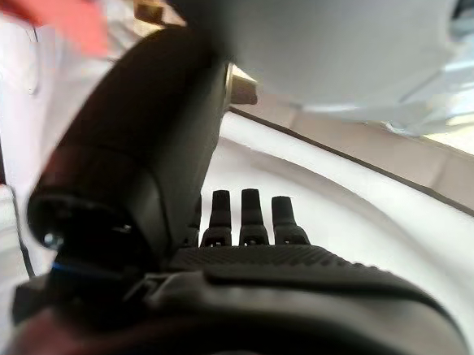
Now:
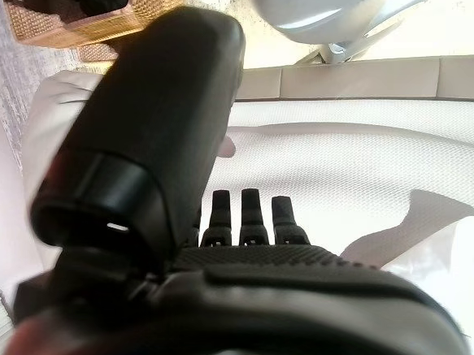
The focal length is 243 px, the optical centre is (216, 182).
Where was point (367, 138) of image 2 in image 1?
[331, 208]
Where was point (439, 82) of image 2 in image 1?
[439, 175]
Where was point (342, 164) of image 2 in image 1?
[299, 222]
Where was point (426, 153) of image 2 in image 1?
[373, 243]
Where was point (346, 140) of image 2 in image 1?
[312, 203]
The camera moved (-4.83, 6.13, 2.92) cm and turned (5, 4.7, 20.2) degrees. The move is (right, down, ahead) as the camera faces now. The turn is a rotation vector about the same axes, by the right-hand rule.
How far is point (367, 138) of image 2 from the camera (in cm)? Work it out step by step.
In image 1: (331, 208)
Lens distortion: small
Without the rotation = (331, 208) rotated by (-5, -4.7, -20.2) degrees = (314, 191)
Disparity in x = 314 - 367 = -53 px
Pixels from centre = 314 - 216 = 98 px
Depth = (focal length · move right - pixels from centre · move ahead) / disparity = (243 · (-4.83) - 98 · 2.92) / (-53) = (-1173.69 - 286.16) / (-53) = -1459.85 / (-53) = 27.5 cm
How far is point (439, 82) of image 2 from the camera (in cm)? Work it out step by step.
In image 1: (439, 175)
Lens distortion: small
Without the rotation = (439, 175) rotated by (-5, -4.7, -20.2) degrees = (392, 128)
Disparity in x = 392 - 439 = -47 px
Pixels from centre = 392 - 216 = 176 px
Depth = (focal length · move right - pixels from centre · move ahead) / disparity = (243 · (-4.83) - 176 · 2.92) / (-47) = (-1173.69 - 513.92) / (-47) = -1687.61 / (-47) = 35.9 cm
